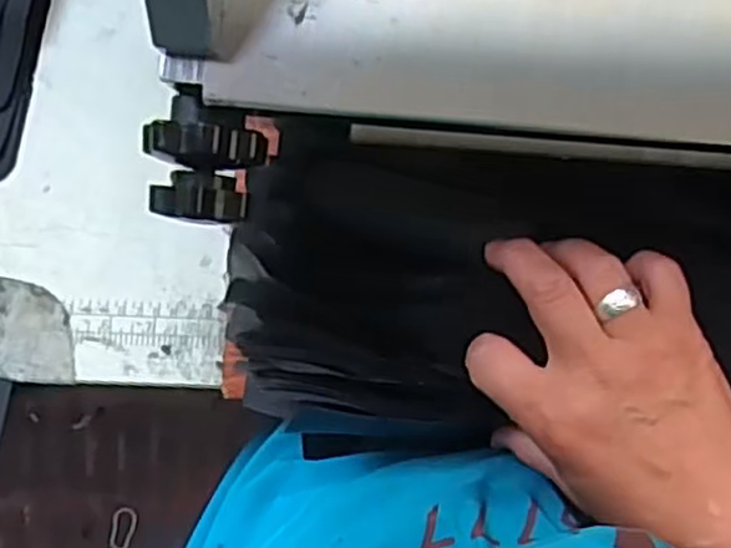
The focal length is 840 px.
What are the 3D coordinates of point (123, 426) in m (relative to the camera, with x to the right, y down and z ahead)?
(-0.337, 0.214, 1.233)

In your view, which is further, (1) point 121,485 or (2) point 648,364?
(1) point 121,485

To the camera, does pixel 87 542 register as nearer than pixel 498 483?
No

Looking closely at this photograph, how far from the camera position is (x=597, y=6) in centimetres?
29.8

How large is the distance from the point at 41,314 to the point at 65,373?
0.037 meters

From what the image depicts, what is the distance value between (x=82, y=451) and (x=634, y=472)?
1.052 meters

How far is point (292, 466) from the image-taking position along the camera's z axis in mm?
474

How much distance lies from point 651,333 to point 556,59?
0.115 meters

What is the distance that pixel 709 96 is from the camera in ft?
0.976

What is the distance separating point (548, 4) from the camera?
300 millimetres

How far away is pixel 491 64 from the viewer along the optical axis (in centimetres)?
30.6

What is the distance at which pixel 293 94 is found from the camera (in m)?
0.306

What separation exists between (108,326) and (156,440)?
2.503 feet

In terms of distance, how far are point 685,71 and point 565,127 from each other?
0.047 m

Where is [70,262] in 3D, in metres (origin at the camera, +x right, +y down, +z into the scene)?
(-0.171, -0.007, 0.511)

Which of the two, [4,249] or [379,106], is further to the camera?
[4,249]

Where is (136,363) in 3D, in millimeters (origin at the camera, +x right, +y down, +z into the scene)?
(-133, 52, 509)

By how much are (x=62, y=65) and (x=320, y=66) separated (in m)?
0.258

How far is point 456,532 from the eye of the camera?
1.122ft

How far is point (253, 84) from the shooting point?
0.306 m

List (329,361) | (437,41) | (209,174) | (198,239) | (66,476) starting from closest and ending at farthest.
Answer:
(437,41), (209,174), (329,361), (198,239), (66,476)

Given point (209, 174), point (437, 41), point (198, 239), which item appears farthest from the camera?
point (198, 239)

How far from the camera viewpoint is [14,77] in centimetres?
50.4
